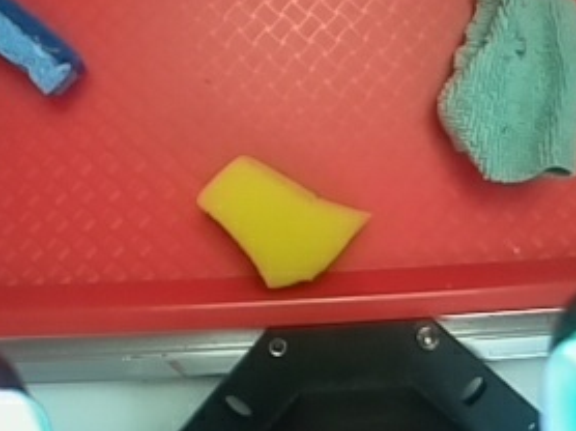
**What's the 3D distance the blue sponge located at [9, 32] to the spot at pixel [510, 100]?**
199mm

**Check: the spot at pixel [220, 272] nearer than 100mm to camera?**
no

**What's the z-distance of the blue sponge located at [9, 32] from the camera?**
264mm

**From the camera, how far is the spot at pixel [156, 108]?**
280mm

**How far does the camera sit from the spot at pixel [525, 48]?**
261mm

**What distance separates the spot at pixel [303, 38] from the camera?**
279mm

